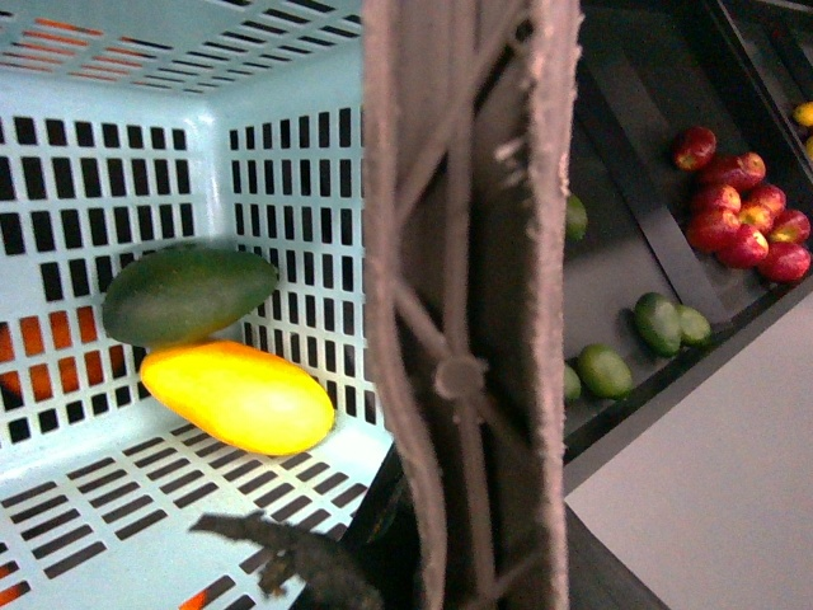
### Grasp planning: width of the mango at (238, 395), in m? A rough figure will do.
0.06 m

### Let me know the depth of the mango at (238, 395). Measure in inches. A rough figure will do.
11 in

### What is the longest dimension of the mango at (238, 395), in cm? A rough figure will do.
11 cm

